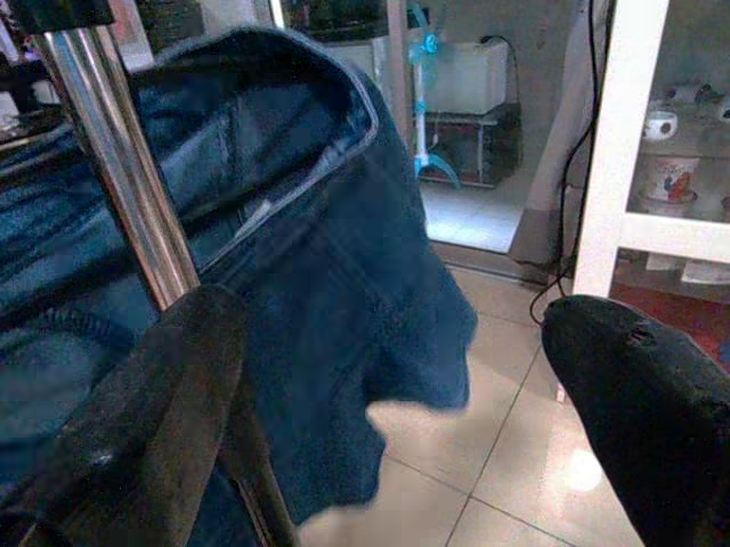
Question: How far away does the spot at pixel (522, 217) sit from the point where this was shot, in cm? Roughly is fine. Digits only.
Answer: 106

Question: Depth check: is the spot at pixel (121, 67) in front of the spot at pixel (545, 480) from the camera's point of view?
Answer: yes

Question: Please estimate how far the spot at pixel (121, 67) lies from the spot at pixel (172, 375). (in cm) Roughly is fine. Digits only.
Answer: 11

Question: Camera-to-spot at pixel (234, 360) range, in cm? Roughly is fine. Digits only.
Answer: 9

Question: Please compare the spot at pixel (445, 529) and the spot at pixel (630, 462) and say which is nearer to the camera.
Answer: spot at pixel (630, 462)

